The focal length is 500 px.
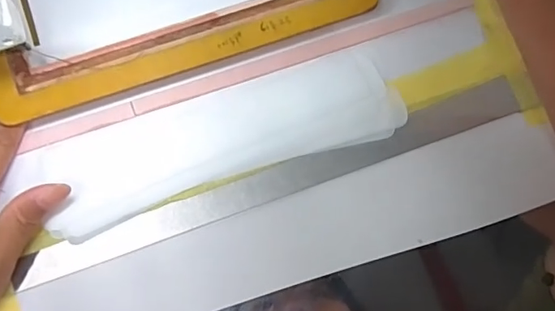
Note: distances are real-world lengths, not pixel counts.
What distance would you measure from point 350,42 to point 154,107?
127 mm

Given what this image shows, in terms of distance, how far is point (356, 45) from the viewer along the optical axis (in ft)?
1.034

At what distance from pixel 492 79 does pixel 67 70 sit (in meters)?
0.253

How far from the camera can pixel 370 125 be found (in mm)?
305

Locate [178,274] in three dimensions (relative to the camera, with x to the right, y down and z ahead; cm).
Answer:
(-5.8, 6.9, 29.5)

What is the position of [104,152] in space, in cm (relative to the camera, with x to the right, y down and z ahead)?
(-10.1, -0.2, 29.5)

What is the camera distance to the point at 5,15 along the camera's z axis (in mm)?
206

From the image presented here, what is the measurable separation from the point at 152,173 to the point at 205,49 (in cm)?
7.8

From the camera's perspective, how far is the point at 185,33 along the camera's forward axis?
0.295m

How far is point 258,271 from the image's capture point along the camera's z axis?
0.983 ft

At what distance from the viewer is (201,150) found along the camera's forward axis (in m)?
0.300

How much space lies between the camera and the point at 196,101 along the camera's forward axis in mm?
306

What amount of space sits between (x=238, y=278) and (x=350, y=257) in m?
0.068

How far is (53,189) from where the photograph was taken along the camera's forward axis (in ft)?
0.896

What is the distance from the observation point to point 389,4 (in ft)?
1.044

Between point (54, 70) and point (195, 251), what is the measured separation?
0.132 m

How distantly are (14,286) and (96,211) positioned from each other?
61 mm

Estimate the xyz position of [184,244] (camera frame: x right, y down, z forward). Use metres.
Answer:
(-0.055, 0.053, 0.300)
